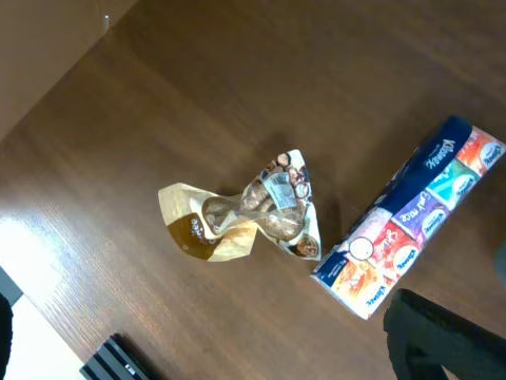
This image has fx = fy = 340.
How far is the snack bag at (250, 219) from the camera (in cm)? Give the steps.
Actual size ≈ 17.8 cm
Endpoints: (176, 241), (312, 202)
Size in pixels = √((312 − 176)² + (241 − 202)²) = 141 px
Depth = focal length × actual size / size in pixels = 340 × 17.8 / 141 = 42.9 cm
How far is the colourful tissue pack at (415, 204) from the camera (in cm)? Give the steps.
Actual size ≈ 26.3 cm
Endpoints: (338, 298), (478, 129)
Size in pixels = √((478 − 338)² + (298 − 129)²) = 219 px
Depth = focal length × actual size / size in pixels = 340 × 26.3 / 219 = 40.8 cm
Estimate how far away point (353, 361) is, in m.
0.427
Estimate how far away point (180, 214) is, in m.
0.438
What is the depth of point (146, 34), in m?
0.566
